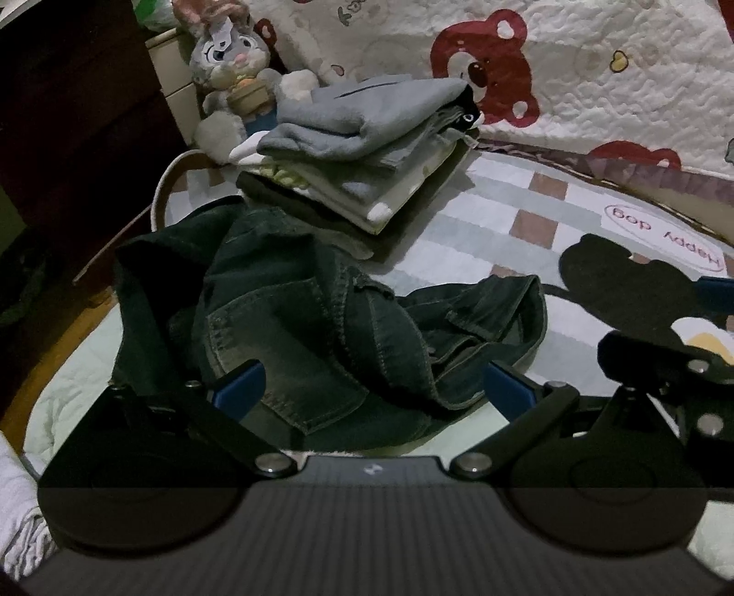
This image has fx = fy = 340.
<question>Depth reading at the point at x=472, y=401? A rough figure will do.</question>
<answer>301 mm.</answer>
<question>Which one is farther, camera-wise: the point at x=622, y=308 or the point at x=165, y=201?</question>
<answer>The point at x=165, y=201.</answer>
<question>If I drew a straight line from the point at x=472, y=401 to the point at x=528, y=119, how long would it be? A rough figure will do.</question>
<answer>533 mm.</answer>
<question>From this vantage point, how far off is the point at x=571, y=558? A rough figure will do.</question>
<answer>35 mm.</answer>
